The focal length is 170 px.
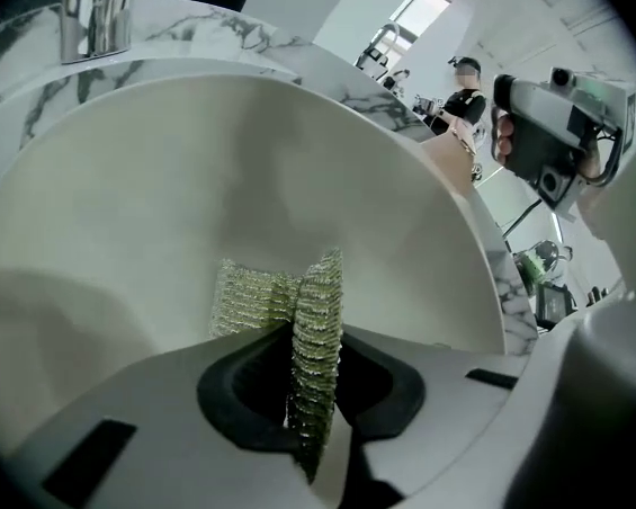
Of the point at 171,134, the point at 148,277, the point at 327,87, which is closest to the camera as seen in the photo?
the point at 171,134

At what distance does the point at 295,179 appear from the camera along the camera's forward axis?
93 mm

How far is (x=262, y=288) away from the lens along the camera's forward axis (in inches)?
4.21

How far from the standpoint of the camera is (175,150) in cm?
6.4

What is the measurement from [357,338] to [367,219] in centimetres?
6.8

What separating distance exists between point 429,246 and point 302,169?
9.2 cm

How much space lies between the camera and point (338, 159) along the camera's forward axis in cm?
8.6

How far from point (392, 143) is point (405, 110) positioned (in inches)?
4.11

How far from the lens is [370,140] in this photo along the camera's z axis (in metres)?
0.079

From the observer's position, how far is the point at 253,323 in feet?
0.347

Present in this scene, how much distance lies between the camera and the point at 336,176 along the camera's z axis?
0.091 m

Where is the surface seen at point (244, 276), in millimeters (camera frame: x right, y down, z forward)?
(-49, 15, 108)

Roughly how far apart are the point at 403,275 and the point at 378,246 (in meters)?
0.027

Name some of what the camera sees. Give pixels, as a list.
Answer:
- folded mesh scrubber [248,298]
- marble counter [205,27]
- pan [171,192]

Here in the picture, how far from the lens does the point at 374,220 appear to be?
10.3 centimetres

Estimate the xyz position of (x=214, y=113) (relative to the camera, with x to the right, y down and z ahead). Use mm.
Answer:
(-53, -73, 62)

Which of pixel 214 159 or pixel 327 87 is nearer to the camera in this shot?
pixel 214 159

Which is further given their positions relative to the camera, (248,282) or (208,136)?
(248,282)
